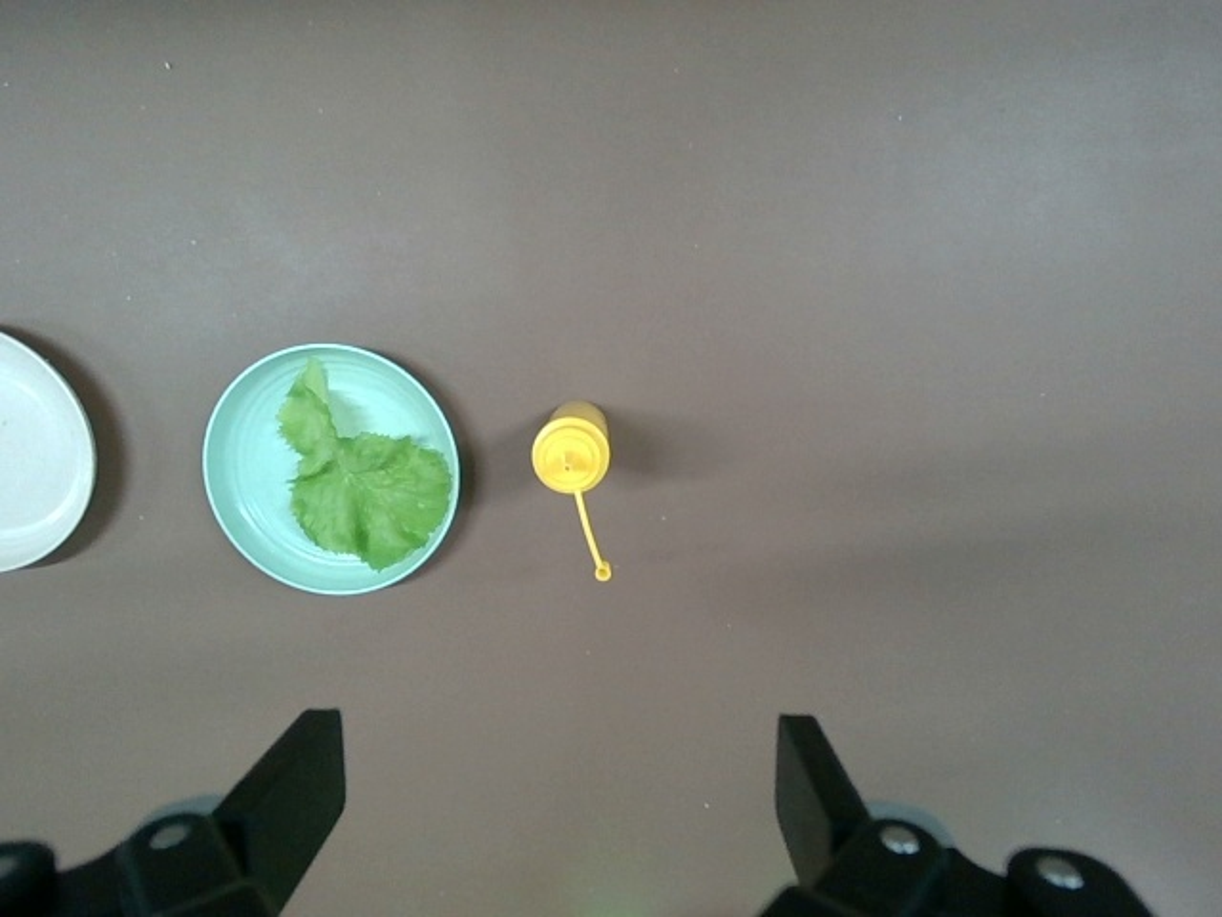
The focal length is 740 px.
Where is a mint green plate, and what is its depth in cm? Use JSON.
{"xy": [375, 392], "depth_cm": 57.6}
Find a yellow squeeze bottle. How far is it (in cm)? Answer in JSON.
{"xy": [569, 453], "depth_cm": 44.3}
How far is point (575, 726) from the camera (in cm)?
64.0
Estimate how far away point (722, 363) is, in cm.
58.2
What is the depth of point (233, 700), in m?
0.633
